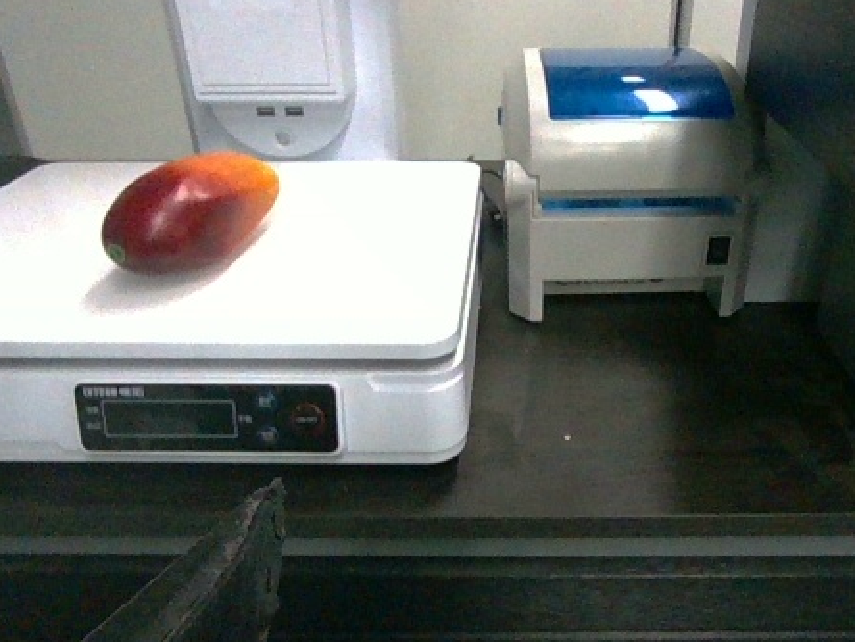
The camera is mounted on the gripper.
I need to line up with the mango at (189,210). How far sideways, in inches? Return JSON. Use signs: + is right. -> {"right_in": -7.4}
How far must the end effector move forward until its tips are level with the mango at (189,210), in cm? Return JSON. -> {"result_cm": 30.2}
